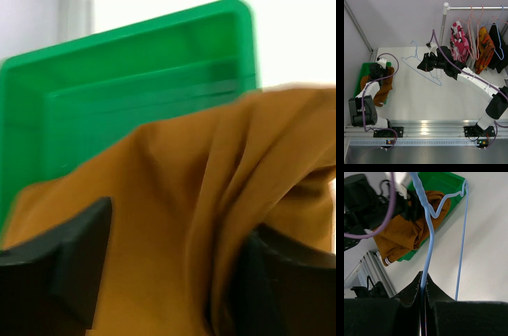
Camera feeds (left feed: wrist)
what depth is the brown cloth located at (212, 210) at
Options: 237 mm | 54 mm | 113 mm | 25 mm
113 mm

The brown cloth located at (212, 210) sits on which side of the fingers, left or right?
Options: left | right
right

